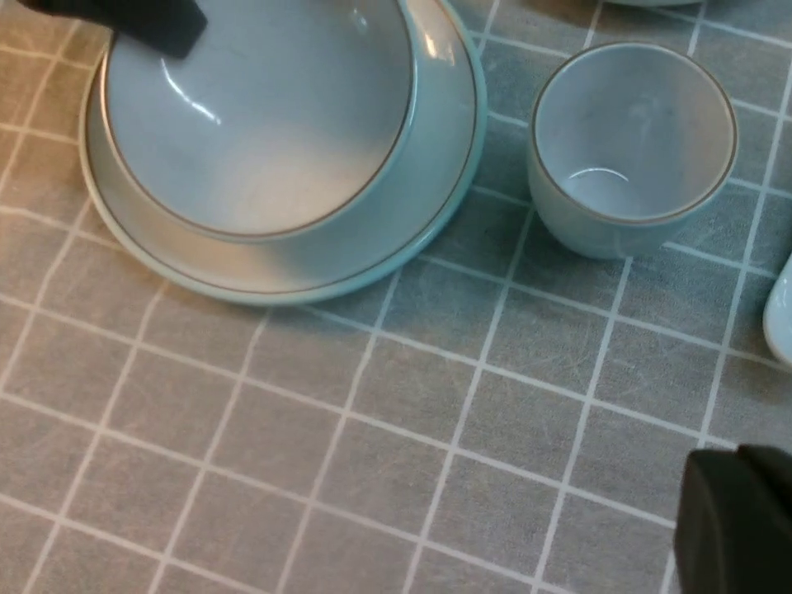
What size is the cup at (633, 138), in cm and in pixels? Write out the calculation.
True span ≈ 7.8 cm
Endpoints: (633, 43), (633, 255)
Apparent span = 255 − 43 = 212 px
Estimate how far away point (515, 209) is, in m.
0.343
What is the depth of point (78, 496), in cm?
31.3
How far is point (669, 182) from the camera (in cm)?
30.7
